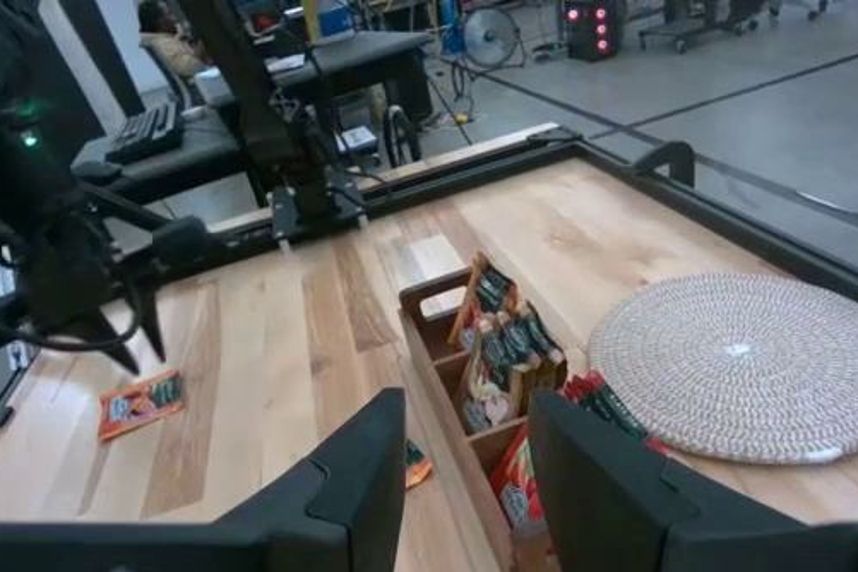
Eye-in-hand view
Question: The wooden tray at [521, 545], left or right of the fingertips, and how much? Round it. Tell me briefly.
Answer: 4 centimetres right, approximately.

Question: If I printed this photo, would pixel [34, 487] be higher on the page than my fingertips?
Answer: No.

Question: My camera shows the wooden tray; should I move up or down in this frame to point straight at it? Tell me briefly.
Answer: That's a move down.

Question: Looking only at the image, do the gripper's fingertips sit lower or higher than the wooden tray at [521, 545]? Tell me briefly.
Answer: In the image, the gripper's fingertips appear higher than the wooden tray at [521, 545].

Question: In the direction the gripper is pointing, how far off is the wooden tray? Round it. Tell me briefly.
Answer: 10 centimetres ahead.

